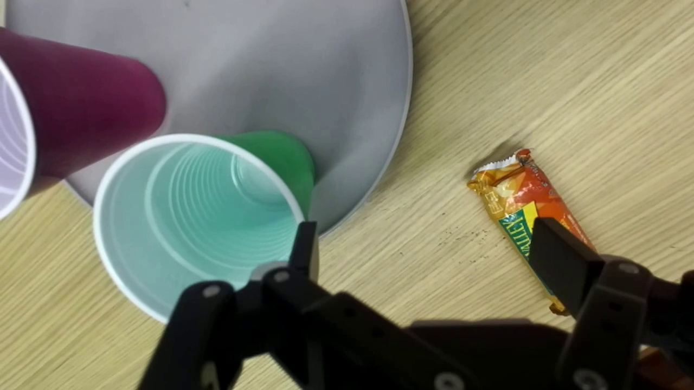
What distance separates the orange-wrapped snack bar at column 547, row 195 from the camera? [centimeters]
25.3 cm.
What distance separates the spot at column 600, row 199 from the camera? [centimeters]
26.7 cm.
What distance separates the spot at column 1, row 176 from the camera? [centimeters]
18.0 cm.
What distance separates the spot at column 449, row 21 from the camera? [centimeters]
24.7 cm.
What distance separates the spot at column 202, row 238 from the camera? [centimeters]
22.6 cm.
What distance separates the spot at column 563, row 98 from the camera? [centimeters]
25.3 cm.
